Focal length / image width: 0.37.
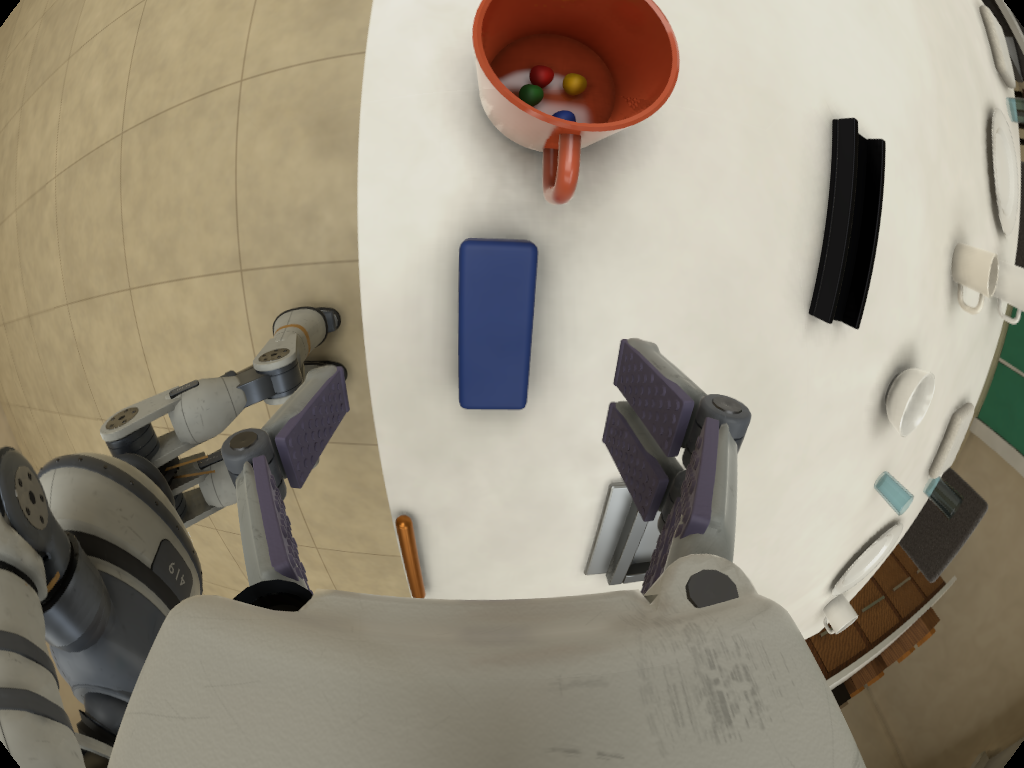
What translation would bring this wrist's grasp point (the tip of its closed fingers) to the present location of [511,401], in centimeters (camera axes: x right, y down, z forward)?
(1.1, 0.7, 13.8)

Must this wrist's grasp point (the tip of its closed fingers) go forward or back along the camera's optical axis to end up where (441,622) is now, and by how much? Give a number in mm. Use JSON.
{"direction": "back", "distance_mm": 93}

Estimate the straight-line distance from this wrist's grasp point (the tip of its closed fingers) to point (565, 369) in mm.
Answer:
172

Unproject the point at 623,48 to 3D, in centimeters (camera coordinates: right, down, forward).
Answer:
(6.7, -20.2, 15.6)

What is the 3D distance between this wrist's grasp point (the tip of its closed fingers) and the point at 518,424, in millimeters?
185

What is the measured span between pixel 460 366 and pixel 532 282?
2.94 inches

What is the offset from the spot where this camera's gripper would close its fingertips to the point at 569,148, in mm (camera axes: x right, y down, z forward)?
(39, -118, 23)

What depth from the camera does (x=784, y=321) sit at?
28.5 cm

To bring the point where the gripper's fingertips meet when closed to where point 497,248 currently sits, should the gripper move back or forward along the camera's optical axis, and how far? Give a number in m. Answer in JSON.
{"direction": "forward", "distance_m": 0.090}

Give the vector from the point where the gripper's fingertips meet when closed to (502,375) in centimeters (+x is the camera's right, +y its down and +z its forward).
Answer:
(0.5, -1.2, 12.8)

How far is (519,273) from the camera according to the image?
0.228 meters

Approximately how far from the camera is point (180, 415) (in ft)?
1.501

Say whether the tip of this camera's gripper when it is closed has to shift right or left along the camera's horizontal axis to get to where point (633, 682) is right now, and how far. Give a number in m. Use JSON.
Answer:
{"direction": "right", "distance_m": 0.023}

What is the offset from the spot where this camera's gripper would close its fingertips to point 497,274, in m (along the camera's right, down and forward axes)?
(0.003, -0.074, 0.097)

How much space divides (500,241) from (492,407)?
0.116m

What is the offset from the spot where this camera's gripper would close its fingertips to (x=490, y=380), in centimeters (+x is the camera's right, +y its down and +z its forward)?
(-0.3, -0.8, 12.9)

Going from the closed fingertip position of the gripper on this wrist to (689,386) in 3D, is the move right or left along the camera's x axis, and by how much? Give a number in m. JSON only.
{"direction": "right", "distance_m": 0.061}

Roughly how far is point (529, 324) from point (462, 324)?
44 millimetres

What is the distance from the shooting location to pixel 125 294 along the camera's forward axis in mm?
845

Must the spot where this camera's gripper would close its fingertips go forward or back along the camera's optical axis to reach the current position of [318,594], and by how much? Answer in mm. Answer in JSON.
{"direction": "back", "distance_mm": 91}
